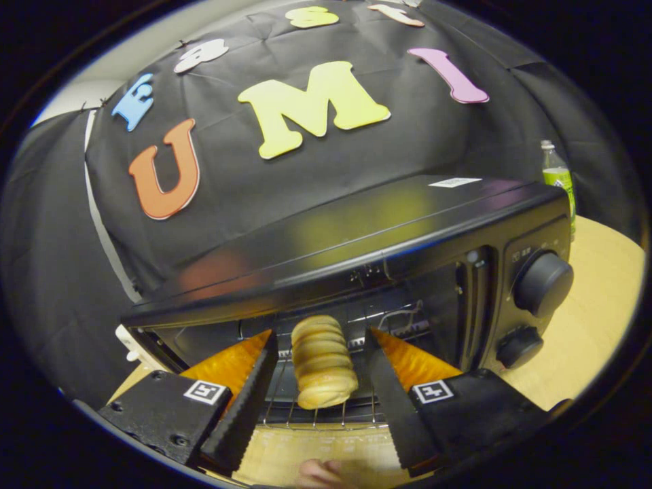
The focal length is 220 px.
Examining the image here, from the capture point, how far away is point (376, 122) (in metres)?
0.435

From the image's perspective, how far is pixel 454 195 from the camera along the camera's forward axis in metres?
0.099

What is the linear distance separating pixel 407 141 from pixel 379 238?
467 mm

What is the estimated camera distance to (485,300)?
0.247 feet

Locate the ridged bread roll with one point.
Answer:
[322,362]

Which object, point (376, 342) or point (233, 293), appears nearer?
point (233, 293)

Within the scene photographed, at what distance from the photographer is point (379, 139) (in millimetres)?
438

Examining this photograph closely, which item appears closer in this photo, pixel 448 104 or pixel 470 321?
pixel 470 321

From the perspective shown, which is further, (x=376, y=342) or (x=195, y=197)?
(x=195, y=197)

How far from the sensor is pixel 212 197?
0.501 m

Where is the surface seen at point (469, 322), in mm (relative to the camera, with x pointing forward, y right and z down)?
(88, 72, 44)

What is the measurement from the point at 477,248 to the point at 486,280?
19 mm

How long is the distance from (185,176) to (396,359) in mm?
657

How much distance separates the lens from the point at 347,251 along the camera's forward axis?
8.1cm

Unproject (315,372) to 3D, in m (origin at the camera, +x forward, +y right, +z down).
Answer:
(0.122, -0.007, 0.095)

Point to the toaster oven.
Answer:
(358, 231)

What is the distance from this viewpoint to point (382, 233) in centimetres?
8.5

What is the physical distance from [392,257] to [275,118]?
0.569 meters

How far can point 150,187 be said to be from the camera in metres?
0.515
